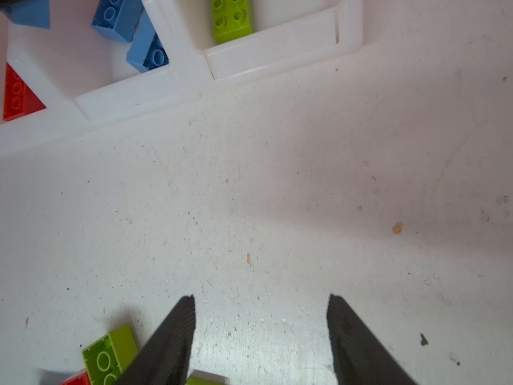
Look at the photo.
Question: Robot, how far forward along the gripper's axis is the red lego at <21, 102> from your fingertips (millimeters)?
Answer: around 200 millimeters

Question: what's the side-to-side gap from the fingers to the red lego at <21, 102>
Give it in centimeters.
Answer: 24.5 centimeters to the left

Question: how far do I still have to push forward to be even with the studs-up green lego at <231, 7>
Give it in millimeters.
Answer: around 174 millimeters

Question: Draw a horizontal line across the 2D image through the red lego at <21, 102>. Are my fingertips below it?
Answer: yes

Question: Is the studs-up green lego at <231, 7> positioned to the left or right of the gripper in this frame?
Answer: left

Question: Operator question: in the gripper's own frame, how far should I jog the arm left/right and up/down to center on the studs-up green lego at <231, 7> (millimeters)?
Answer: 19 millimeters to the left and 110 millimeters up

